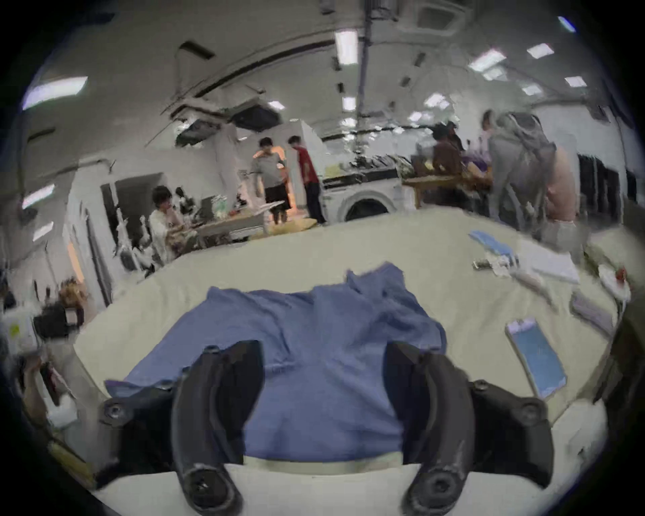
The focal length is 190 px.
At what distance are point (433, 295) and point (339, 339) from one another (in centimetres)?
21.6

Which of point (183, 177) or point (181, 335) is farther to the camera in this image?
point (183, 177)

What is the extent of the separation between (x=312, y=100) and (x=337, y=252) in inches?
319.60

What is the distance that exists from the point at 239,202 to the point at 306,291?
378.2cm

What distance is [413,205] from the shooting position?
1341 mm

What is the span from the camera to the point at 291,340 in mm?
305

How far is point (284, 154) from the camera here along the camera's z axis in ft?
18.368

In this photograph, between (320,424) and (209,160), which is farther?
(209,160)

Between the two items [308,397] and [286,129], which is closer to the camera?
[308,397]

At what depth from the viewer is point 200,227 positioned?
1281mm

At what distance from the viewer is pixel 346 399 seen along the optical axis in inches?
7.28

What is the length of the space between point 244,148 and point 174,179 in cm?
273.6

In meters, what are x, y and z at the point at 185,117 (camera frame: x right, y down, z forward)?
(-3.773, -3.874, 3.387)

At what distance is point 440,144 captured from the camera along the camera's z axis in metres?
1.103

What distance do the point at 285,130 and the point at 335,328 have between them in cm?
670.7

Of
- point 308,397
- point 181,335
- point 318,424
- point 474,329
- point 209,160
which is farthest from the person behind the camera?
point 209,160

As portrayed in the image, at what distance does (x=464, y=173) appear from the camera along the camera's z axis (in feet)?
3.549

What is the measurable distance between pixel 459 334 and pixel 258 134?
711.8 centimetres

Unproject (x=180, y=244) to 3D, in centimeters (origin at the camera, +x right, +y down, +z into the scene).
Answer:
(-139.9, -13.7, 154.0)

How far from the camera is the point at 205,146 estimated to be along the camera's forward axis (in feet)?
16.135

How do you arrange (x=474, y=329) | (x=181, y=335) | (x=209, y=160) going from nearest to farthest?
1. (x=474, y=329)
2. (x=181, y=335)
3. (x=209, y=160)

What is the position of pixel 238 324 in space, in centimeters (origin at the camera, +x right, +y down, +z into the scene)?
(-18.2, 14.2, 37.1)

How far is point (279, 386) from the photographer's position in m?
0.222
